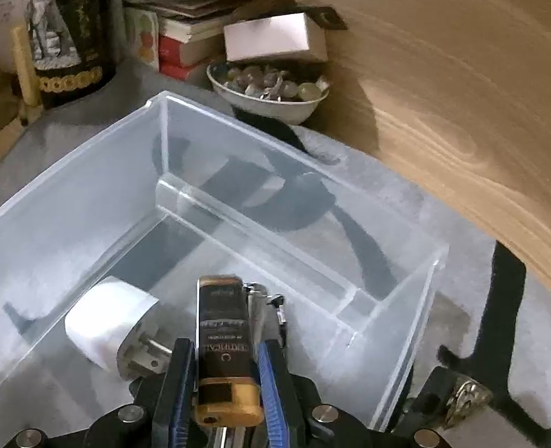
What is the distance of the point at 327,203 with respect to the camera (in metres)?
0.158

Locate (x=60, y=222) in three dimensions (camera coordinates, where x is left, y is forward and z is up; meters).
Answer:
(0.101, 0.137, 0.004)

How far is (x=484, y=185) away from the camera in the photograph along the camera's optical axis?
294 mm

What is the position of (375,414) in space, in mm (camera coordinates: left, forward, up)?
(-33, 88, -56)

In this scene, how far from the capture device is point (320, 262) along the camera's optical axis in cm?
18.6

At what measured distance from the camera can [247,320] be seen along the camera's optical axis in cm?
12.7

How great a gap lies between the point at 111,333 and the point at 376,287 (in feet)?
0.433

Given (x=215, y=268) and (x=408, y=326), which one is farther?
(x=215, y=268)

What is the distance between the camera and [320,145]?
10.84 inches

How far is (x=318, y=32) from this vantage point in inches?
10.45

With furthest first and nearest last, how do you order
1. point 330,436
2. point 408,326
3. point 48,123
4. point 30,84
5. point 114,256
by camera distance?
point 30,84 → point 48,123 → point 114,256 → point 408,326 → point 330,436

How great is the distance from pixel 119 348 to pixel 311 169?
0.112m

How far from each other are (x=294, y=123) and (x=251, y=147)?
0.137 meters

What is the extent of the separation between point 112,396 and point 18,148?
0.720ft

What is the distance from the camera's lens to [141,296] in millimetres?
134

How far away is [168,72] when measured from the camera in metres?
0.271

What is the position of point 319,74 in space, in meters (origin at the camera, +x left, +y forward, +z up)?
(-0.043, 0.285, 0.136)

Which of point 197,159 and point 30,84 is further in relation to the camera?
point 30,84

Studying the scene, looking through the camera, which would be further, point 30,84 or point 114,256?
point 30,84

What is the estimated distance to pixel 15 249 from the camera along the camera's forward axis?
11.4 centimetres

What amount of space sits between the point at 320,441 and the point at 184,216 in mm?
165

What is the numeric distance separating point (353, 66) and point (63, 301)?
31.2 centimetres

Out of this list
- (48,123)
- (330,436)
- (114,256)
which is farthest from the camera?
(48,123)
